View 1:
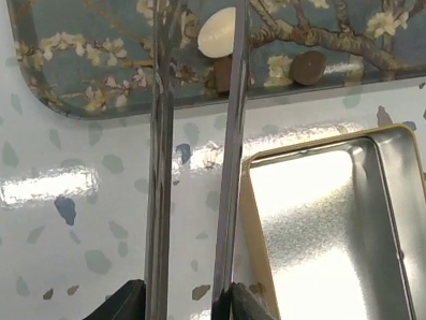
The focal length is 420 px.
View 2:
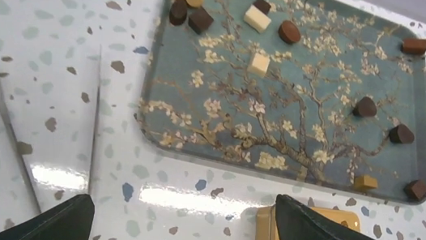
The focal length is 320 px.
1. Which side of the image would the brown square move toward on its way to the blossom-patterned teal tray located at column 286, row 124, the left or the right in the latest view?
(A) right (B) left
(A)
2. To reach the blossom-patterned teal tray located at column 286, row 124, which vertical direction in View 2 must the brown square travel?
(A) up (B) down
(B)
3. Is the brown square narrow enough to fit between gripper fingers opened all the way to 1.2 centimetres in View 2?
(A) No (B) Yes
(A)
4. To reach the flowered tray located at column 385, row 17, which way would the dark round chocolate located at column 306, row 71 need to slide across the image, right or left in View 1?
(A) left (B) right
(B)
